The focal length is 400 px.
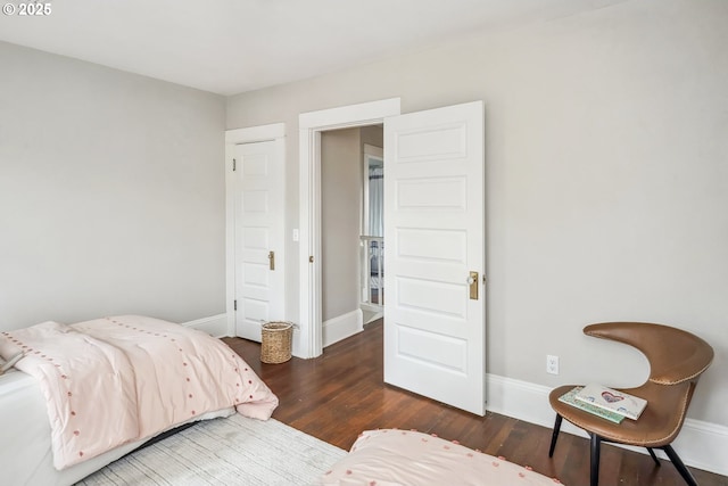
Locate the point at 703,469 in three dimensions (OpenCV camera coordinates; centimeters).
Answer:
(179, 119, 211)

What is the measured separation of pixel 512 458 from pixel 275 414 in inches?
59.4

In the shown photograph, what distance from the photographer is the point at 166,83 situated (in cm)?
375

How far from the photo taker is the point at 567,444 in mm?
2361

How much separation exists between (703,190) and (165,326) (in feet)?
11.0

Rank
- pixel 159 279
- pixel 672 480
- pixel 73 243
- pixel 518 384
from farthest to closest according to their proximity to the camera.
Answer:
pixel 159 279 > pixel 73 243 > pixel 518 384 > pixel 672 480

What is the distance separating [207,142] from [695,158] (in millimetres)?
3957

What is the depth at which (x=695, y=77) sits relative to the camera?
2.09 metres

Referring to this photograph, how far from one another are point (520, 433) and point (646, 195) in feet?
5.21

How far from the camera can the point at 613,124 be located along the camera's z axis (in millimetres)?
2299

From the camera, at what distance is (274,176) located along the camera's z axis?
12.9ft

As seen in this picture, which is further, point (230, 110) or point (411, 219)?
point (230, 110)

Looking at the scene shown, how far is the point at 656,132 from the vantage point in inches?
86.2

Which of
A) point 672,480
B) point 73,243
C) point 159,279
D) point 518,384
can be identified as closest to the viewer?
point 672,480

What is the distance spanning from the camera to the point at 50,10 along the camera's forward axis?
2377mm

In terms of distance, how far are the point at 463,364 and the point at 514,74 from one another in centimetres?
196

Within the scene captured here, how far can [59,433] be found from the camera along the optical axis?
1.87 m

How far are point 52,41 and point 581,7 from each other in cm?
349

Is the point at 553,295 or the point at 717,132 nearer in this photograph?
the point at 717,132

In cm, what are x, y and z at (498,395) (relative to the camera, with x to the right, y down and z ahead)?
(92, 104, 273)

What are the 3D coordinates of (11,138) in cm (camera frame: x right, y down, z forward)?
(-253, -75, 288)

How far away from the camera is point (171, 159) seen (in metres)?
3.83
